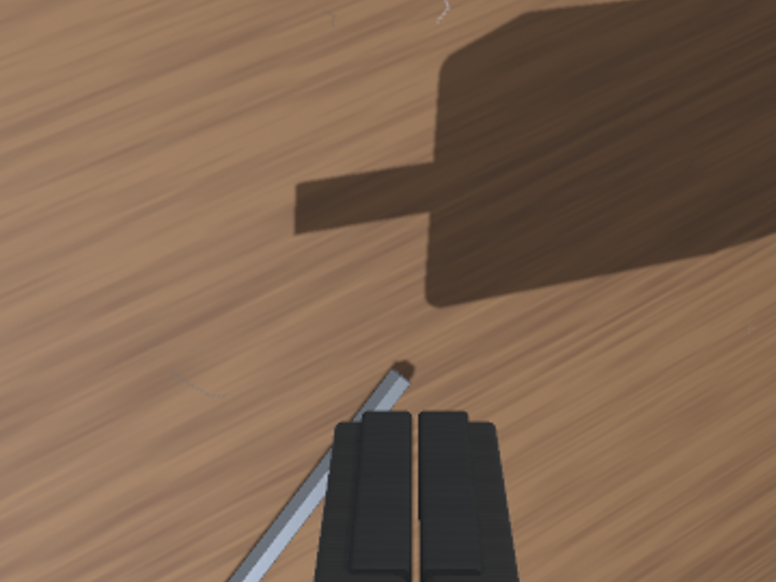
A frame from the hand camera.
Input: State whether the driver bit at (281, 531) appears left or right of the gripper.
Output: Going by the photo, left.
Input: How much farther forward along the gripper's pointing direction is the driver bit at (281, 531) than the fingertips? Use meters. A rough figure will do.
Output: About 0.04 meters.
